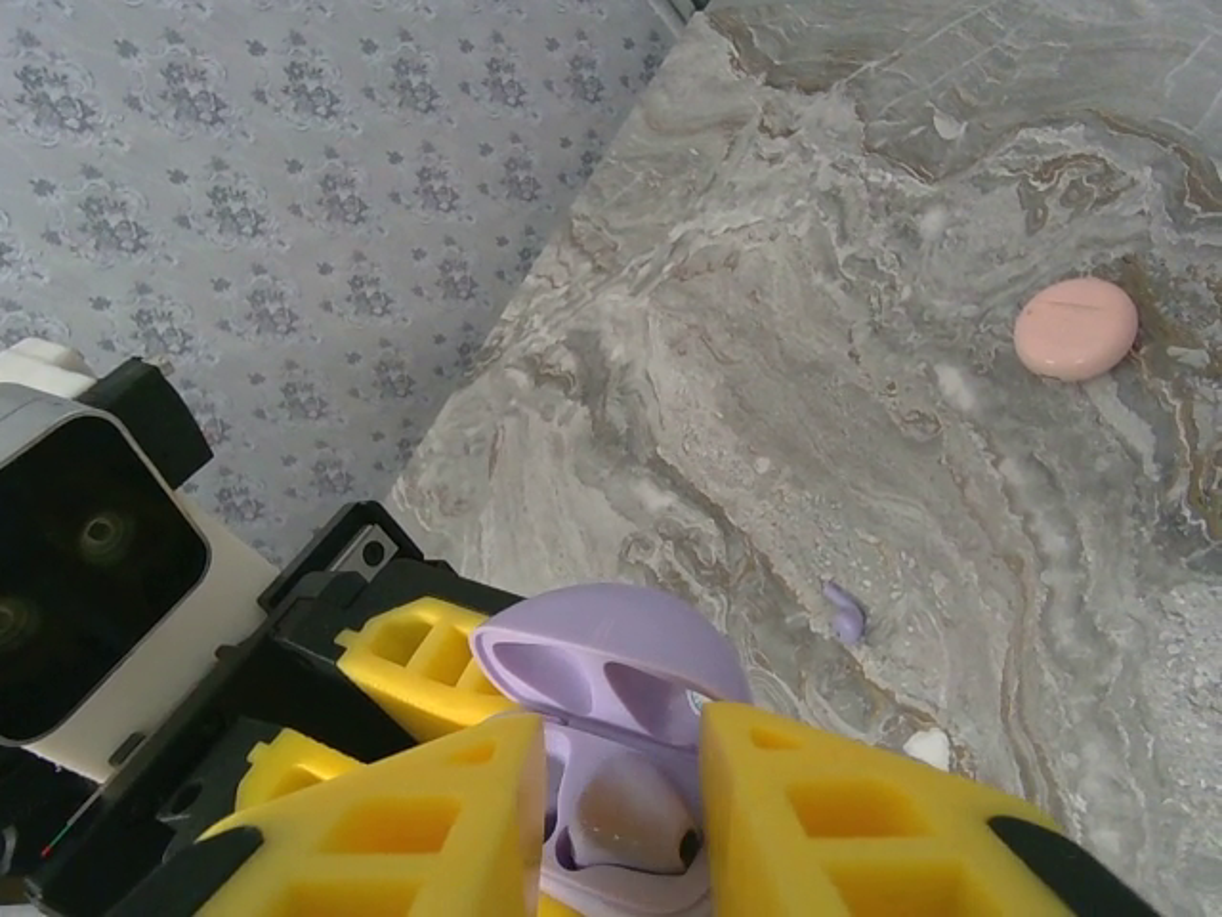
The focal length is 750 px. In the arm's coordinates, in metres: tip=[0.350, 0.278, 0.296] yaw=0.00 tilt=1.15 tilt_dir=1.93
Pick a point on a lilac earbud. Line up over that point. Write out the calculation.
Lilac earbud: at (629, 820)
Where the gripper would land: (668, 754)
Offset right in the image ≈ -0.005 m
Offset up in the image ≈ -0.008 m
Image right, in the arm's axes = (cos(yaw), sin(yaw)) = (cos(0.00), sin(0.00)) = (1.000, 0.000)
Image up, in the arm's axes = (-sin(yaw), cos(yaw)) = (0.000, 1.000)
Move = offset right × image right + offset up × image up = -0.005 × (1.000, 0.000) + (-0.008) × (0.000, 1.000) = (-0.005, -0.008) m
Target = tip + move = (0.350, 0.278) + (-0.005, -0.008) = (0.345, 0.270) m
Distance to move = √((-0.005)² + (-0.008)²) = 0.009 m
Lined up already (within 0.02 m)? 0.009 < 0.02, so yes
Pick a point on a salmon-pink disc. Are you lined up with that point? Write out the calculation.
Salmon-pink disc: at (1074, 325)
Where the gripper would land: (668, 754)
Offset right in the image ≈ 0.071 m
Offset up in the image ≈ 0.211 m
Image right, in the arm's axes = (cos(yaw), sin(yaw)) = (cos(0.00), sin(0.00)) = (1.000, 0.000)
Image up, in the arm's axes = (-sin(yaw), cos(yaw)) = (0.000, 1.000)
Move = offset right × image right + offset up × image up = 0.071 × (1.000, 0.000) + 0.211 × (0.000, 1.000) = (0.071, 0.211) m
Target = tip + move = (0.350, 0.278) + (0.071, 0.211) = (0.421, 0.489) m
Distance to move = √(0.071² + 0.211²) = 0.223 m
Lined up (within 0.02 m)? 0.223 ≥ 0.02, so no
